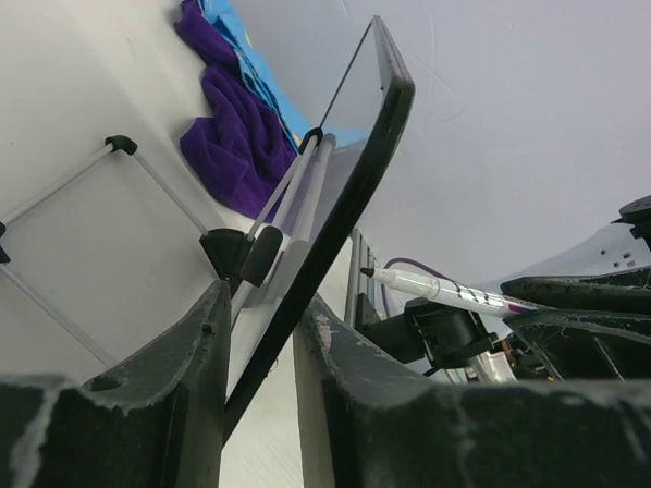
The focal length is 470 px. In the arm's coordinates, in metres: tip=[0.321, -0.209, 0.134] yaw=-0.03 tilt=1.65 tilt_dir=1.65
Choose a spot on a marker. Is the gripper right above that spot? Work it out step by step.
Marker: pixel (433, 289)
Spot straight below the gripper: (17, 406)
Error right in the picture ~ 0.068 m
Error up in the picture ~ 0.026 m
Picture right, in the arm's axes = (cos(yaw), sin(yaw)) = (cos(-0.03), sin(-0.03)) = (1.000, -0.030)
Picture up, in the arm's axes = (-sin(yaw), cos(yaw)) = (0.030, 1.000)
Move = error right * picture right + error up * picture up = 0.068 * (1.000, -0.030) + 0.026 * (0.030, 1.000) = (0.069, 0.024) m
New position = tip + move = (0.321, -0.209) + (0.069, 0.024) = (0.390, -0.185) m
Distance to move = sqrt(0.069**2 + 0.024**2) = 0.073 m
Lined up (within 0.02 m)? 0.073 >= 0.02, so no
